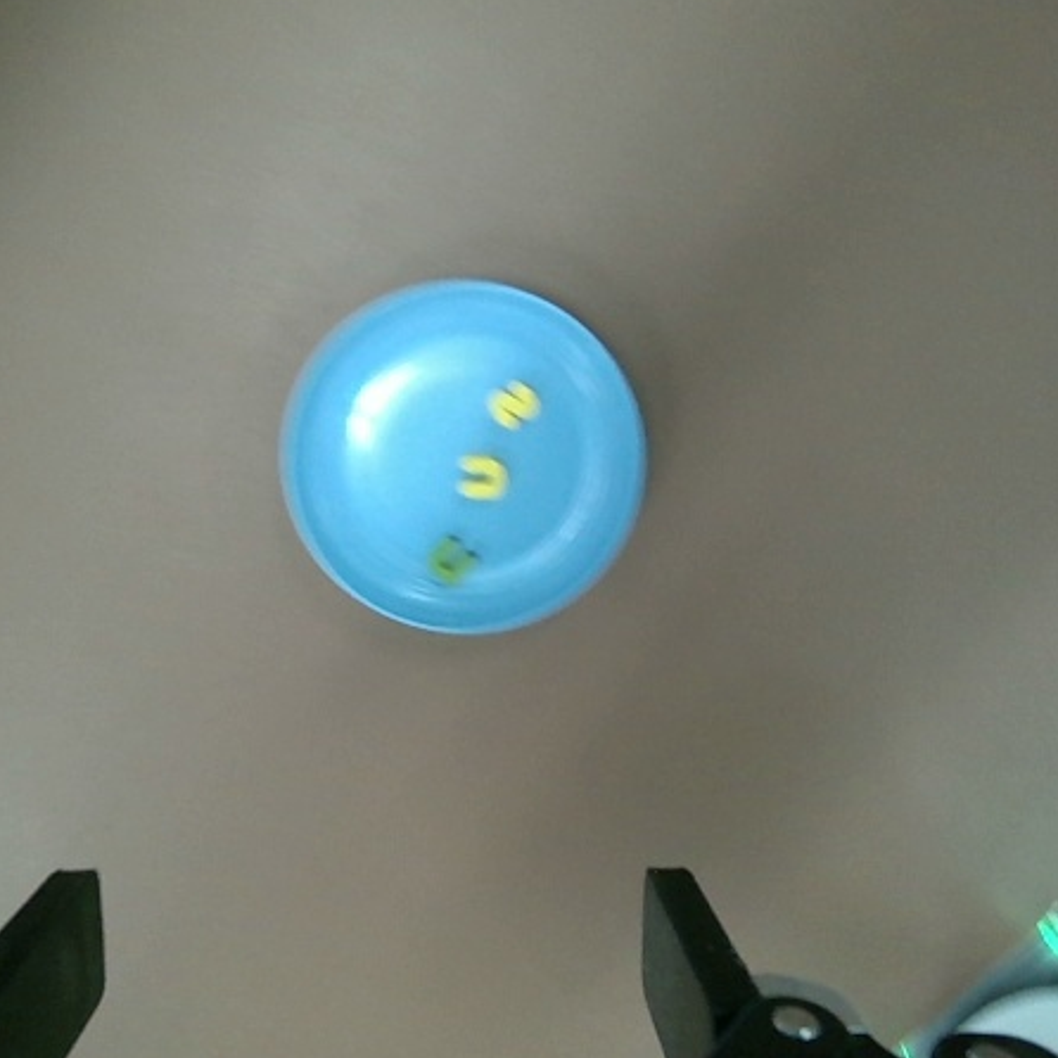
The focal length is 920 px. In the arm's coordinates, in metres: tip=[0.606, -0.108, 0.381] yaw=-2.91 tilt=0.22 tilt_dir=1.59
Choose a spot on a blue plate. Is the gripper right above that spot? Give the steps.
Blue plate: pixel (461, 449)
Where the gripper would land: (445, 450)
Gap right in the picture ~ 0.009 m
Gap up in the picture ~ 0.000 m
Picture right, in the arm's axes = (cos(yaw), sin(yaw)) = (cos(-2.91), sin(-2.91)) = (-0.973, -0.230)
Picture up, in the arm's axes = (-sin(yaw), cos(yaw)) = (0.230, -0.973)
Move = gap right * picture right + gap up * picture up = 0.009 * (-0.973, -0.230) + 0.000 * (0.230, -0.973) = (-0.009, -0.002) m
New position = tip + move = (0.606, -0.108) + (-0.009, -0.002) = (0.597, -0.110) m
Distance to move = sqrt((-0.009)**2 + (-0.002)**2) = 0.009 m
Lined up (within 0.02 m)? 0.009 < 0.02, so yes
